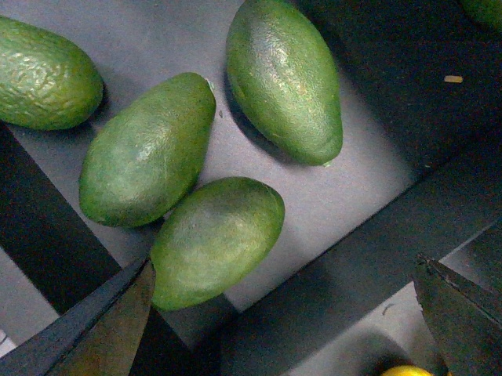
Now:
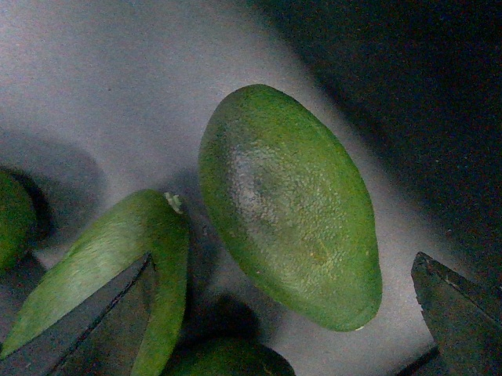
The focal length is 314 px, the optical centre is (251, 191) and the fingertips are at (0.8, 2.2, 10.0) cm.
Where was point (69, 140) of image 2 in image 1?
[124, 40]
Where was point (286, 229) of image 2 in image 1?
[285, 68]
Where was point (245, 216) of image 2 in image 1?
[260, 59]
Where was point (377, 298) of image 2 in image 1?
[339, 136]
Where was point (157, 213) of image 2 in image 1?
[199, 84]
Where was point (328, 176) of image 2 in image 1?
[310, 40]
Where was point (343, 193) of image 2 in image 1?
[318, 53]
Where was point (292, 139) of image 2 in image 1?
[289, 17]
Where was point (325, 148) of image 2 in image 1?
[308, 25]
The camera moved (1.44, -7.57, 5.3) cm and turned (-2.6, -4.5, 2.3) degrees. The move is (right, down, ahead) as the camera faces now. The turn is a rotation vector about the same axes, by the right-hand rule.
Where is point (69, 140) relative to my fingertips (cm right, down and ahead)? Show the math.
In image 1: (124, 40)
Lens distortion: small
Corrected for the turn = (124, 40) rotated by (2.6, 4.5, -2.3) degrees = (143, 32)
Shift in y = 32 - 140 = -108 px
Pixels from centre = 32 - 191 = -159 px
Depth = (focal length · move down - pixels from centre · move ahead) / shift = (314 · (-7.57) - (-159) · 5.3) / (-108) = (-2376.98 - (-842.7)) / (-108) = -1534.28 / (-108) = 14.2 cm
Right of the camera = (x - centre x) · depth / focal length = (69 - 251) · 14.2 / 314 = -8.2 cm
Down from the camera = (y - centre y) · depth / focal length = (140 - 191) · 14.2 / 314 = -2.3 cm
Offset = (right, down, depth) - fingertips = (-8.2, -2.3, 14.2) - (0.8, 2.2, 10.0) = (-9.0, -4.5, 4.2) cm
Between the fingers? no
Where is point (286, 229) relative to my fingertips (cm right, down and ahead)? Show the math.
In image 1: (285, 68)
Lens distortion: small
Corrected for the turn = (285, 68) rotated by (2.6, 4.5, -2.3) degrees = (306, 48)
Shift in y = 48 - 229 = -181 px
Pixels from centre = 48 - 191 = -143 px
Depth = (focal length · move down - pixels from centre · move ahead) / shift = (314 · (-7.57) - (-143) · 5.3) / (-181) = (-2376.98 - (-757.9)) / (-181) = -1619.08 / (-181) = 8.9 cm
Right of the camera = (x - centre x) · depth / focal length = (286 - 251) · 8.9 / 314 = 1.0 cm
Down from the camera = (y - centre y) · depth / focal length = (229 - 191) · 8.9 / 314 = 1.1 cm
Offset = (right, down, depth) - fingertips = (1.0, 1.1, 8.9) - (0.8, 2.2, 10.0) = (0.2, -1.1, -1.1) cm
Between the fingers? maybe
